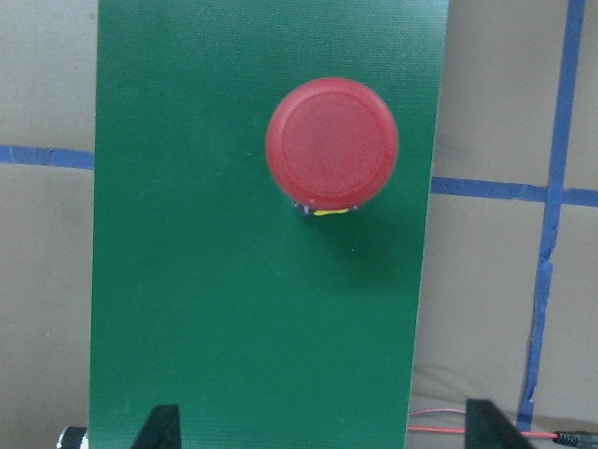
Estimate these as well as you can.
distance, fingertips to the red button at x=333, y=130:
95 mm
